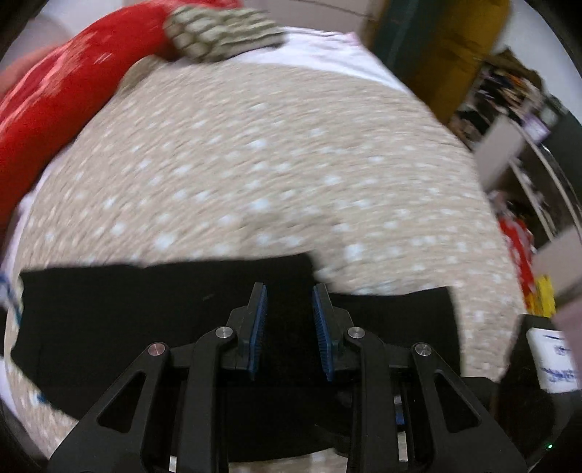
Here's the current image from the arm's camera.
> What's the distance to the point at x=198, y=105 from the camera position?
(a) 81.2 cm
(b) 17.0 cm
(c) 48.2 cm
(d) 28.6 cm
(d)
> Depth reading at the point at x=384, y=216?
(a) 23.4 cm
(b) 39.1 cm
(a)
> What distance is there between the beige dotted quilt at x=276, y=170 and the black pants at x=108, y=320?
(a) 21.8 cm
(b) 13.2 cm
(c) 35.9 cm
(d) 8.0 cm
(a)
